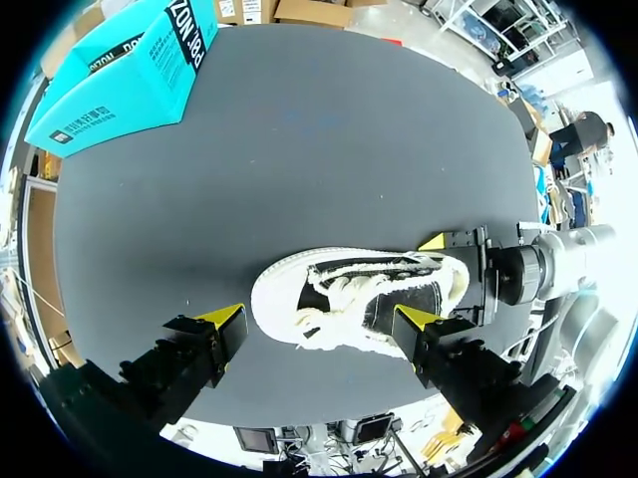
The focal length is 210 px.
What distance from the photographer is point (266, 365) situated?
0.224 metres

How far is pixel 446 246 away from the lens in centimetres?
23.8

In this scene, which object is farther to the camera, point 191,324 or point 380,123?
point 380,123

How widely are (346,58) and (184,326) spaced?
38.2 centimetres

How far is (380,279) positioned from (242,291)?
5.92 inches

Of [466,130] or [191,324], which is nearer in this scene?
[191,324]

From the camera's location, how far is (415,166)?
263mm

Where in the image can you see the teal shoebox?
(129, 79)

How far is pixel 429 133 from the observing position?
27.0cm

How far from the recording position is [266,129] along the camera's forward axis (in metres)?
0.228

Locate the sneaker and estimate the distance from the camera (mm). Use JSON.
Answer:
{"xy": [359, 293], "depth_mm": 162}

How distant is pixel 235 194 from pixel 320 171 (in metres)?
0.101

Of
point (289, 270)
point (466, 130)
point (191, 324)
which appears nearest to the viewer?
point (191, 324)

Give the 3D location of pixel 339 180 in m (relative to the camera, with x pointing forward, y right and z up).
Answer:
(0.243, 0.022, 0.063)

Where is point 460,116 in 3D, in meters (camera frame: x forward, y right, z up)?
(0.289, 0.264, 0.224)

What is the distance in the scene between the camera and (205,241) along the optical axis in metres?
0.214

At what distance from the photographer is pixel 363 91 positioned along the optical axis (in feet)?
0.828

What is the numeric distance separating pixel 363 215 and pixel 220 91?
0.258 m

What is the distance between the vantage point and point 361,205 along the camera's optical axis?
0.247 m
